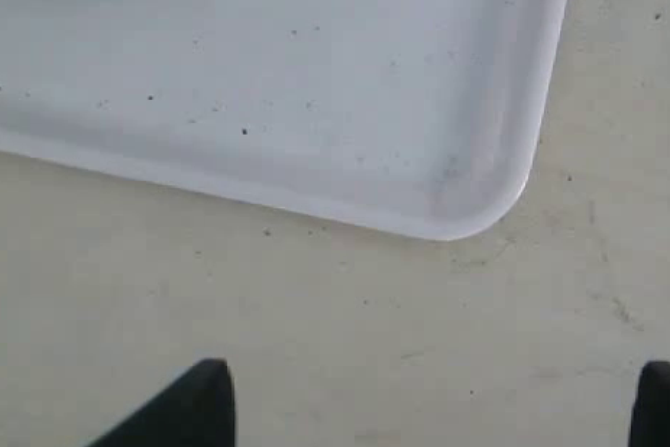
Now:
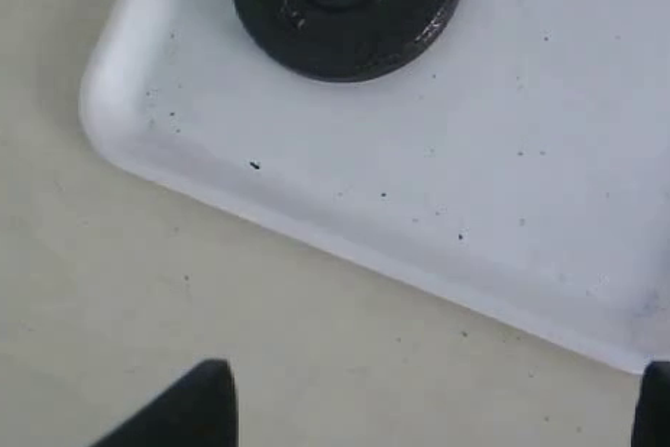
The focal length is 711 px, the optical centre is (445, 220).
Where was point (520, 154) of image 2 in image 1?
[293, 32]
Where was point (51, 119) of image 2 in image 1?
out of view
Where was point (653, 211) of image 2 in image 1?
[439, 75]
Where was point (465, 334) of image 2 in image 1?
[267, 234]
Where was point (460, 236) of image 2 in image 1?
[244, 130]
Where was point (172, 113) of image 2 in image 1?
out of view
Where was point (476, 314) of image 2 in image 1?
[276, 211]
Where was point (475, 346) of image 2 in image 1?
[280, 244]
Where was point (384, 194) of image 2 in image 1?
[150, 97]
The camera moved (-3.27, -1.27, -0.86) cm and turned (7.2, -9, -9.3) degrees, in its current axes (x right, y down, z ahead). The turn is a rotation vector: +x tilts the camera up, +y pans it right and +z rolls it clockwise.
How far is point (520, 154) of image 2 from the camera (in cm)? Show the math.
Match in image 1: (293, 32)
Lens distortion: small
Corrected for the turn = (293, 32) rotated by (-7.2, 9, 9.3) degrees = (433, 115)
Disparity in x = 433 - 520 = -87 px
Pixels from centre = 433 - 445 = -12 px
Depth = (focal length × move right - pixels from centre × move ahead) / disparity = (711 × (-3.27) - (-12) × (-0.86)) / (-87) = (-2324.97 - 10.32) / (-87) = -2335.29 / (-87) = 26.8 cm
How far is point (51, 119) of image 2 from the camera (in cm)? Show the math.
Match in image 1: out of view, so can't triangulate
Estimated depth ≈ 30.0 cm
